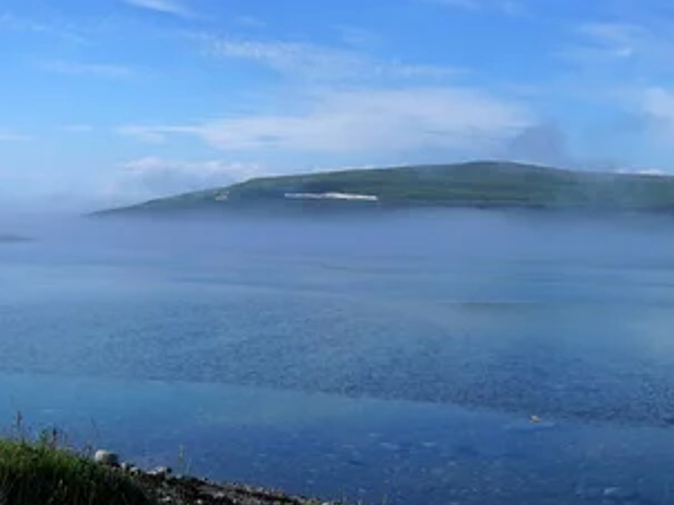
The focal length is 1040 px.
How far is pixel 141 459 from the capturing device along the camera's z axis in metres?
19.7

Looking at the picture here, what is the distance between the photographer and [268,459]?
19.6 meters

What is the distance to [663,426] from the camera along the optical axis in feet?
72.5

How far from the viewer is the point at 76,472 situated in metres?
13.5

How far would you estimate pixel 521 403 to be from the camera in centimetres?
2460

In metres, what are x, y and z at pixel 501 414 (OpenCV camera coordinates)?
(3.73, 3.67, 23.35)

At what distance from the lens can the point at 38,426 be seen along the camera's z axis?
2259 cm

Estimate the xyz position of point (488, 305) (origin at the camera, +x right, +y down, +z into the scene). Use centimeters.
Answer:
(692, 245, 4705)

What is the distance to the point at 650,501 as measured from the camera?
54.4 ft

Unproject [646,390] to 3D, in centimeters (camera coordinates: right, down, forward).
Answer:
(790, 353, 2609)

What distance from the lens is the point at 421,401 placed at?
24923 millimetres

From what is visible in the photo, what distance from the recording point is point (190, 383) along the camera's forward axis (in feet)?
90.3
